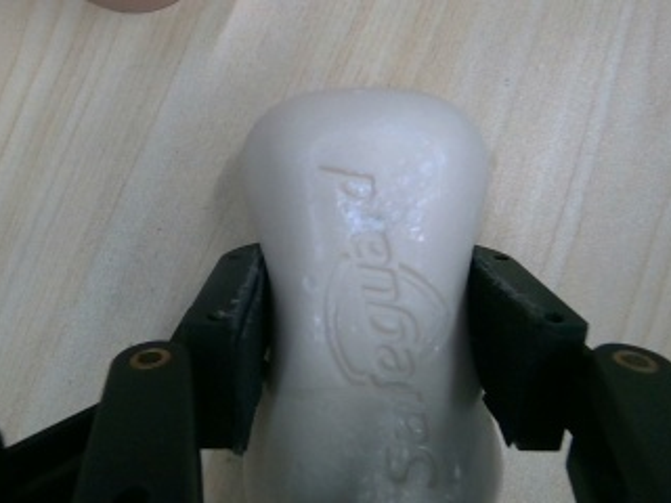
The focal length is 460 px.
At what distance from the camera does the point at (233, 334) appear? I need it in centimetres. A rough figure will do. The camera is 7 centimetres from the point at (233, 334).
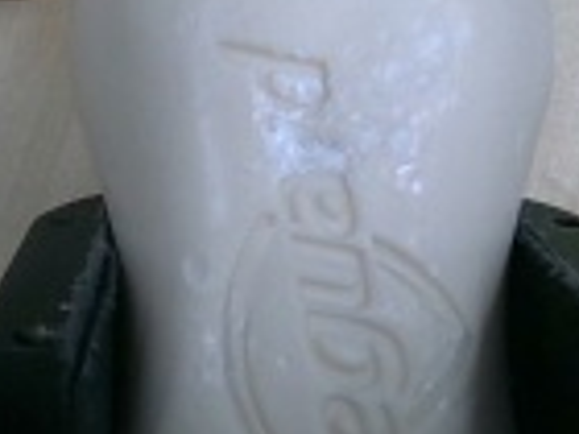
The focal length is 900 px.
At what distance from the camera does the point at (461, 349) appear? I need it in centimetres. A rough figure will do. The camera is 8 centimetres from the point at (461, 349).
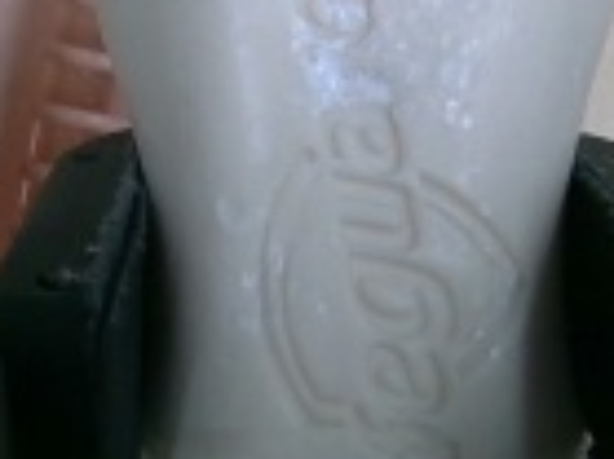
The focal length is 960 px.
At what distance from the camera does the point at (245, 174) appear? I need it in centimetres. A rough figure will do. The camera is 7 centimetres from the point at (245, 174).
